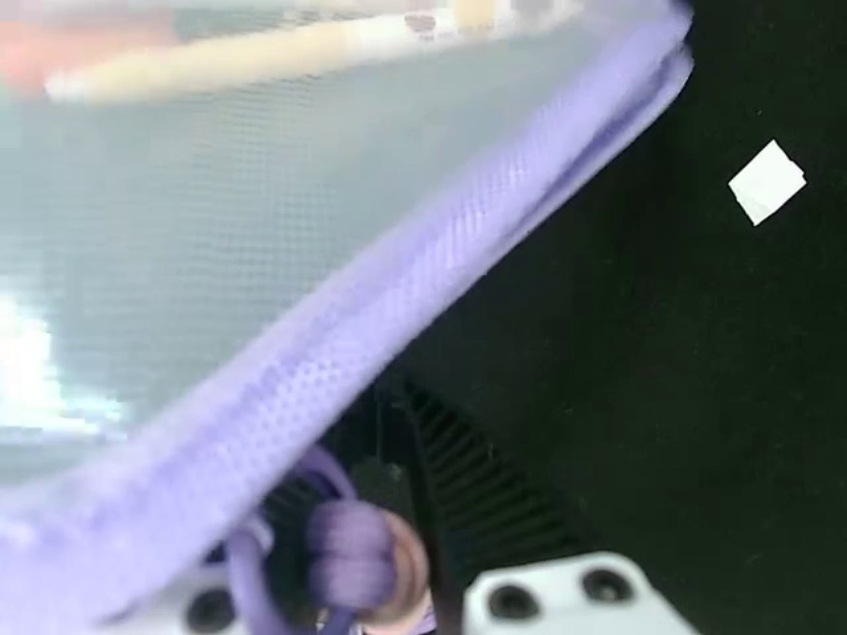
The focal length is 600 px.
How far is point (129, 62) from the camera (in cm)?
18.1
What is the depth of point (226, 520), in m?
0.069
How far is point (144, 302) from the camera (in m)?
0.151
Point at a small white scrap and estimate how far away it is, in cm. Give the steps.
Position in the image: (768, 180)
Opposite edges: (748, 164), (784, 205)
Size in pixels = sqrt((784 - 748)**2 + (205 - 164)**2) = 55 px
Physical size ~ 2.2 cm
Depth = focal length * physical size / size in pixels = 600 * 2.2 / 55 = 24.0 cm
